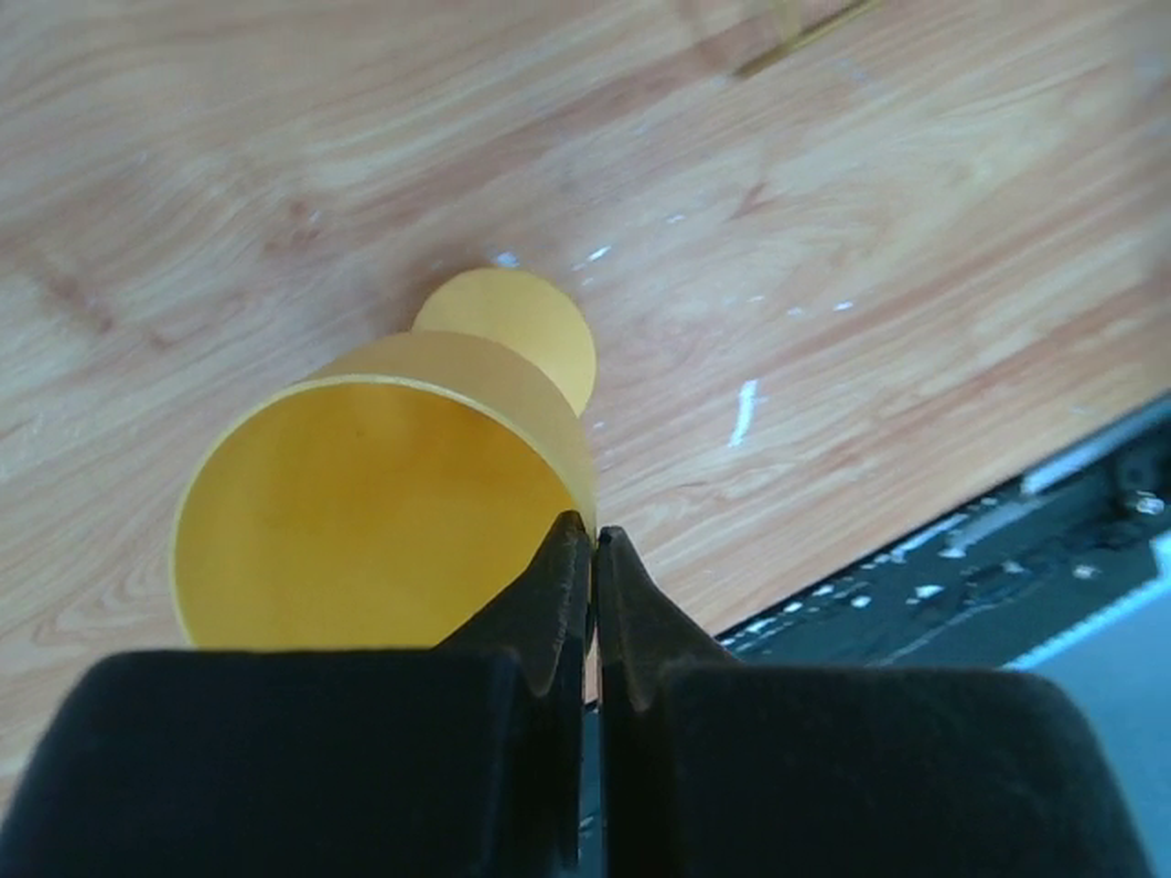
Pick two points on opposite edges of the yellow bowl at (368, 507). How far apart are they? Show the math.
Real span ~ 7.3 cm
Opposite edges: (190, 486), (591, 476)
Apparent span = sqrt((591 - 190)**2 + (486 - 476)**2) = 401 px
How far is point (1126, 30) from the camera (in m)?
0.34
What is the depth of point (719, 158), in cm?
31.6
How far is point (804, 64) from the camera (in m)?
0.31
